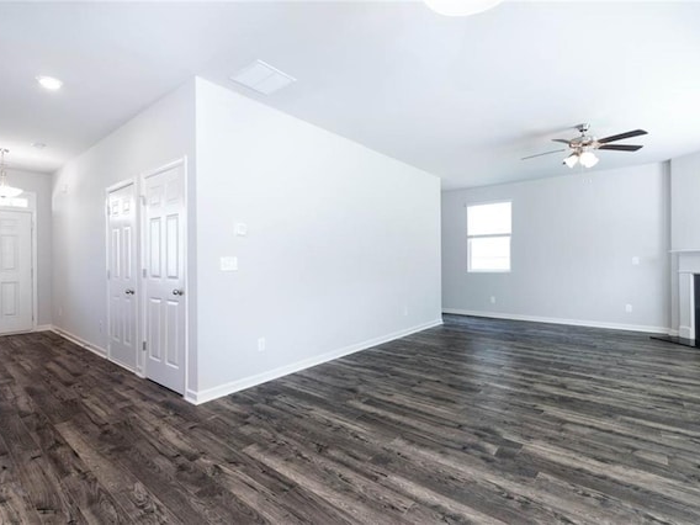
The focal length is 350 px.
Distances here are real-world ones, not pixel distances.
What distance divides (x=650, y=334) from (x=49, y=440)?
301 inches

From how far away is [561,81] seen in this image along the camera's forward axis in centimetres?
309

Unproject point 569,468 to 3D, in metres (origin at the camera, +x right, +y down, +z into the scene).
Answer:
(1.26, 1.19, 2.07)

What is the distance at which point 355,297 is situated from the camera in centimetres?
463

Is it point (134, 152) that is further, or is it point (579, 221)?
point (579, 221)

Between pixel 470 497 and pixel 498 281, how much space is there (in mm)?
6202

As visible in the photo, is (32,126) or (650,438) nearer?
(650,438)

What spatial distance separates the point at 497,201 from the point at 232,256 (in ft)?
19.9

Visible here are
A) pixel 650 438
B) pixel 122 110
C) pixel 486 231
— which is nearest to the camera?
pixel 650 438

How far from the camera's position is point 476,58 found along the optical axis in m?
2.70

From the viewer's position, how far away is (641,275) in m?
6.06

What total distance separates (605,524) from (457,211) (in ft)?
22.4

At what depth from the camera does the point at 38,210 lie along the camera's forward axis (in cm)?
578

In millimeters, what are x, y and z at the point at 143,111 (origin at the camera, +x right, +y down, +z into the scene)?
(-2129, -1552, 3509)

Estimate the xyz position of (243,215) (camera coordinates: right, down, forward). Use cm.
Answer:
(-101, -44, 324)

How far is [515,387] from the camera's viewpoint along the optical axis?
336cm

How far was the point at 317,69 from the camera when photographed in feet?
9.18

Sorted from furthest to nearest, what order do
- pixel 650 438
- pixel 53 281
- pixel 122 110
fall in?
pixel 53 281 → pixel 122 110 → pixel 650 438

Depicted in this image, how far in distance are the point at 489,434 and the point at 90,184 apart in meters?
5.43

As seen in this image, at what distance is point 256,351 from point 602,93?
404 centimetres

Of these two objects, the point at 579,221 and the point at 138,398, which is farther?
the point at 579,221

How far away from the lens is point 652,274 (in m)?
5.96

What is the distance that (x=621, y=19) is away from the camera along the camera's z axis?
233cm
